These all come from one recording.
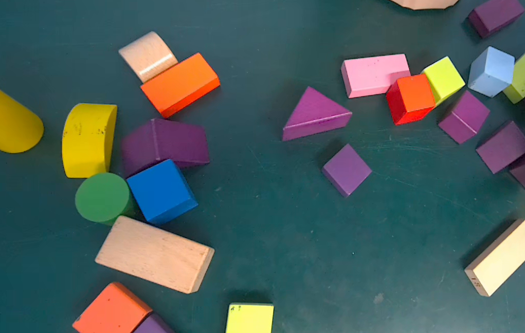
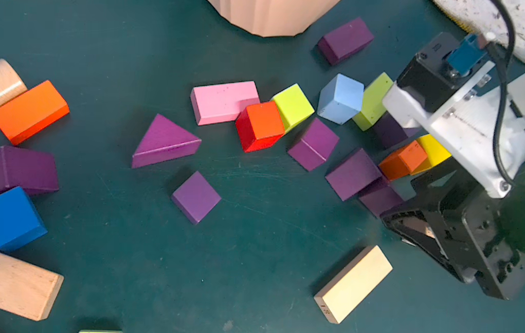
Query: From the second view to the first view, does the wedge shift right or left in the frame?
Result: Right.
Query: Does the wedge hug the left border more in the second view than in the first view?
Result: Yes.
